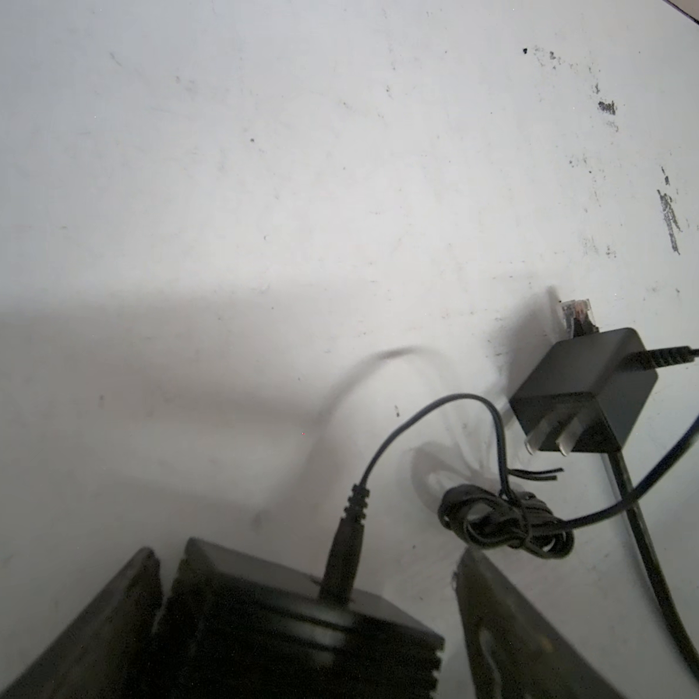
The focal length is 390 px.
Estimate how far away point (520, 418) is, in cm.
16.8
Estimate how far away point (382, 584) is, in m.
0.126
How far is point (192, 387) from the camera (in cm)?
10.9
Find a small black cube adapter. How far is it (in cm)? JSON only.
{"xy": [579, 401], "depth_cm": 14.7}
